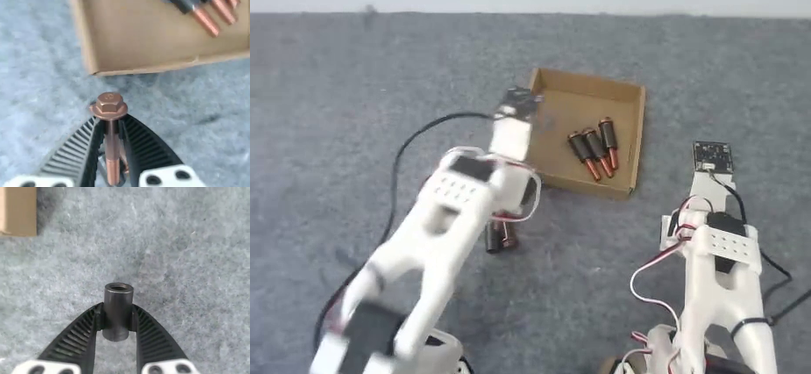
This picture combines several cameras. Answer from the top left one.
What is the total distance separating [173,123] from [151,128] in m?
0.020

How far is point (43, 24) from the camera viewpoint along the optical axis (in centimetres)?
15.6

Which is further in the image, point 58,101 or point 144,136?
point 58,101

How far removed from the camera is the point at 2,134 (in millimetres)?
171

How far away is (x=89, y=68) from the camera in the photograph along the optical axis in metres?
0.160

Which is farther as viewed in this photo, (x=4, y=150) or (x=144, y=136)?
(x=4, y=150)

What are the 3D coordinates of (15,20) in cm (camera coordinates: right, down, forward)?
(-9.1, -6.1, 15.7)

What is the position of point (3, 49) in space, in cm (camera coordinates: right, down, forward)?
(-10.4, -3.8, 16.1)

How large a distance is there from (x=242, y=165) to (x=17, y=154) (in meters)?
0.206

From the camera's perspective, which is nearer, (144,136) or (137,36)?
(144,136)

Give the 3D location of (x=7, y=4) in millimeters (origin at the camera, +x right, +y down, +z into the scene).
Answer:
(-97, -73, 155)

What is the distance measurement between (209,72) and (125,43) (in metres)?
0.075

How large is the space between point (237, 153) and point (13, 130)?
8.01 inches

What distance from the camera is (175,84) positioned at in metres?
0.159

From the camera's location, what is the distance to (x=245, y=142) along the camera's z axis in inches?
6.40

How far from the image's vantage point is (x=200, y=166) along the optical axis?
0.167 metres

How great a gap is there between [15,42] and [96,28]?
2.74 inches

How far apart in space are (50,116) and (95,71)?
0.190 ft

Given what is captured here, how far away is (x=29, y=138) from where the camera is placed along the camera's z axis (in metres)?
0.171

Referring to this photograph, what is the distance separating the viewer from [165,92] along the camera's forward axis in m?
0.161

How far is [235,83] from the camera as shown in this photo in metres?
0.157
